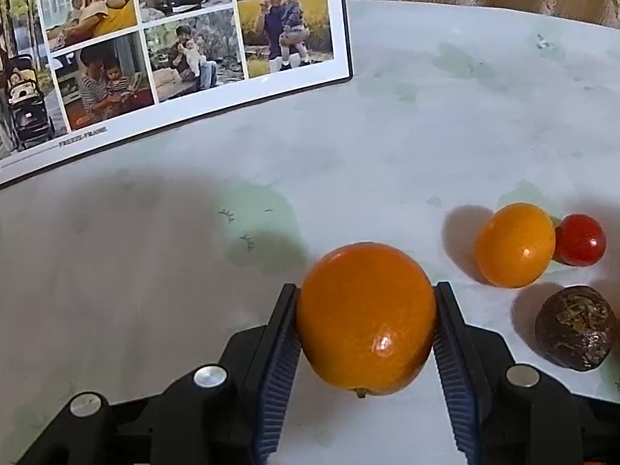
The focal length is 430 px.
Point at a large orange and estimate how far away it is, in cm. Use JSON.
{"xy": [364, 305], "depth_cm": 9.5}
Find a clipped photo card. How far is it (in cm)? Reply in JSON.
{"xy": [105, 38], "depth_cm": 22.3}
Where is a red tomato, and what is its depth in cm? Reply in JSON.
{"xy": [581, 242], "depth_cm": 19.6}
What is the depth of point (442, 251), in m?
0.210
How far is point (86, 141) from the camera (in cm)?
24.0
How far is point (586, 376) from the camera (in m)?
0.161
